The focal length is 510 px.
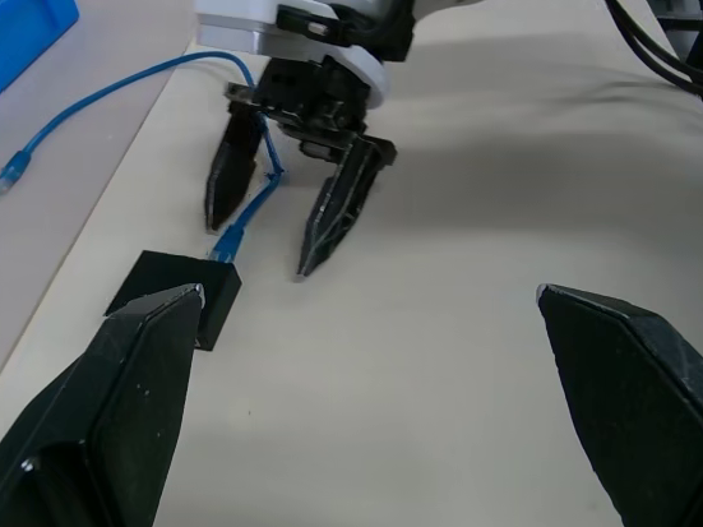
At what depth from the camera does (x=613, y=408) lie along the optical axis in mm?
79

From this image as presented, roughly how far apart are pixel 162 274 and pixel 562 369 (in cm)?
20.6

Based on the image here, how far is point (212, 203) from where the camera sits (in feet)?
0.920

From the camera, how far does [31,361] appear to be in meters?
0.246

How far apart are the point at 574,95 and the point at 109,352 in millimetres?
356

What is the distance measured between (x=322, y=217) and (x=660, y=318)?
0.189 meters

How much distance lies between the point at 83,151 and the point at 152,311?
33.3 centimetres

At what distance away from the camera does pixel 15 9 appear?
413mm

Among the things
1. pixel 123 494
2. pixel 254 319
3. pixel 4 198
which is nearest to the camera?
pixel 123 494

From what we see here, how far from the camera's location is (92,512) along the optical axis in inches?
2.41

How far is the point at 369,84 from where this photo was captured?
25.8cm

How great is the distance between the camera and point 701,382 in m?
0.066

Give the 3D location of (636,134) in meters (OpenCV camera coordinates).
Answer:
(0.175, -0.080, 0.318)

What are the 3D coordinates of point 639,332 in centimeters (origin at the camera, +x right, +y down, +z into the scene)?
(4.2, 1.0, 7.5)

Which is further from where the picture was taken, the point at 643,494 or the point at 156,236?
the point at 156,236

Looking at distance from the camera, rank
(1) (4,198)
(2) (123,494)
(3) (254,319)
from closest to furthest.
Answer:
(2) (123,494), (3) (254,319), (1) (4,198)

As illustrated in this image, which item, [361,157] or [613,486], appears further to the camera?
[361,157]

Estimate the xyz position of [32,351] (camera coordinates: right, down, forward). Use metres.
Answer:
(-0.164, 0.045, 0.250)

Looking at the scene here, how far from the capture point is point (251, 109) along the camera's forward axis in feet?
0.898

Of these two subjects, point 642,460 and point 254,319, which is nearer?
point 642,460

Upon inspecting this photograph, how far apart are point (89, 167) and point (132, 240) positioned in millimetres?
88

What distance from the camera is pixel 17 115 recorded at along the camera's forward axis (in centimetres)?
39.2

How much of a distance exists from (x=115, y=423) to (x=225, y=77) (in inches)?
15.08
